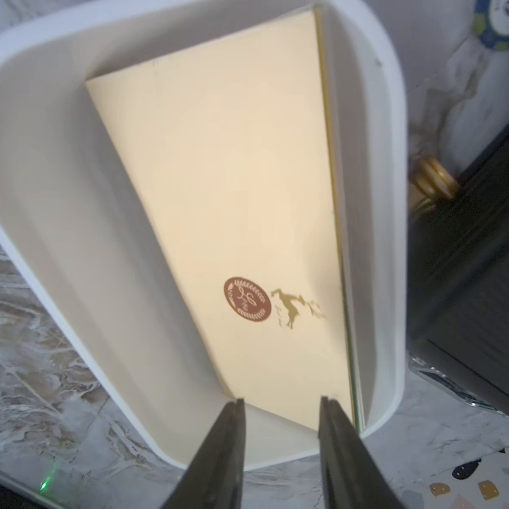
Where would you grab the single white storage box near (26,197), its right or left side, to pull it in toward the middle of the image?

right

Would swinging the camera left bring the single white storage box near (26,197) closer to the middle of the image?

yes

